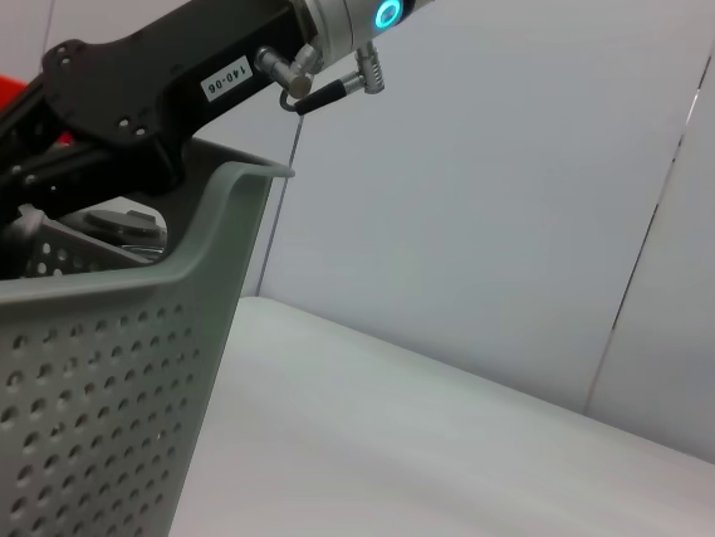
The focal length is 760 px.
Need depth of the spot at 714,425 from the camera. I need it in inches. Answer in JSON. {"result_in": 29.8}
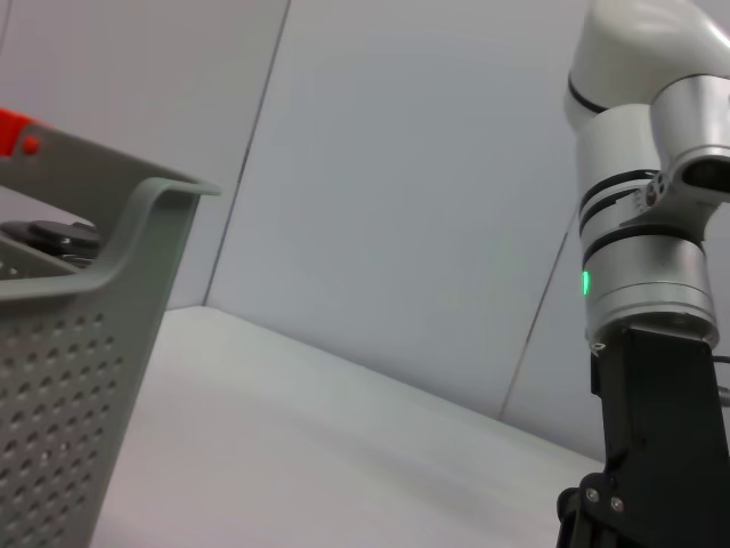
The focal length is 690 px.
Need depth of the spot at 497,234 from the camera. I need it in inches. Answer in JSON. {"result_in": 30.9}
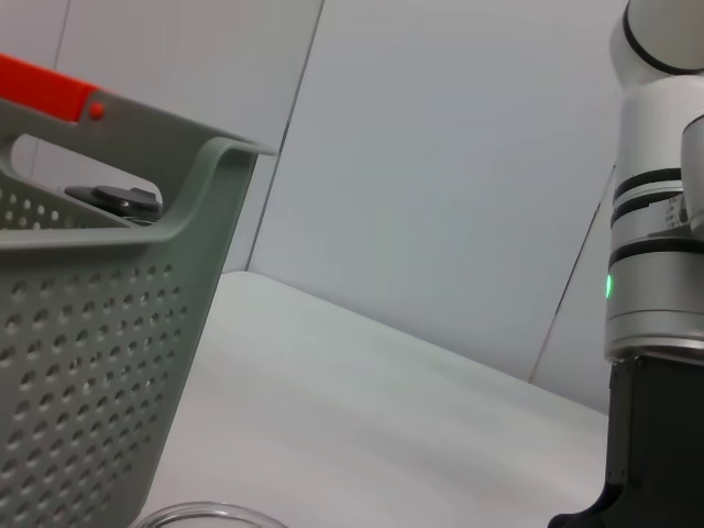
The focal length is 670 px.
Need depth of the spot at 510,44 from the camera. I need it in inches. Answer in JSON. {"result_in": 29.8}
